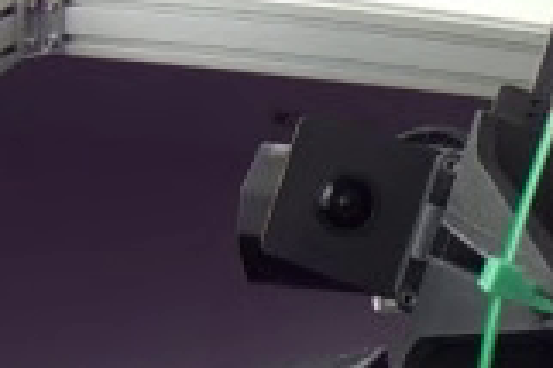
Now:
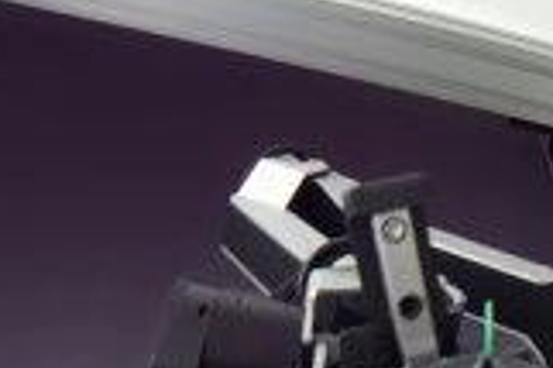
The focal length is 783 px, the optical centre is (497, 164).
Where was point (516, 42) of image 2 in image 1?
out of view
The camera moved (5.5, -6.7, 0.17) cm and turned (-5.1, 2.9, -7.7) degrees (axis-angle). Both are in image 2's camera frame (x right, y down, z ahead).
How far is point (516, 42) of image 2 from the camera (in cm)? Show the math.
In image 1: out of view, so can't triangulate
Estimated depth ≈ 78.9 cm
